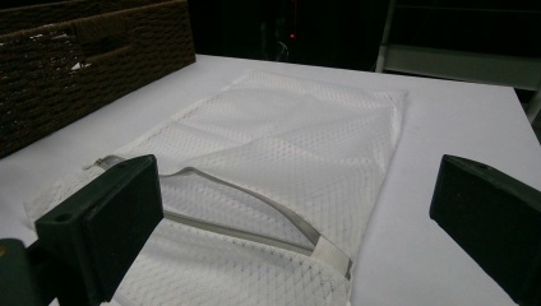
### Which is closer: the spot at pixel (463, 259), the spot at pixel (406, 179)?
the spot at pixel (463, 259)

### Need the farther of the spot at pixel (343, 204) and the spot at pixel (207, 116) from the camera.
the spot at pixel (207, 116)

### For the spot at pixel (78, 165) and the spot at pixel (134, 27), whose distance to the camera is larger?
the spot at pixel (134, 27)

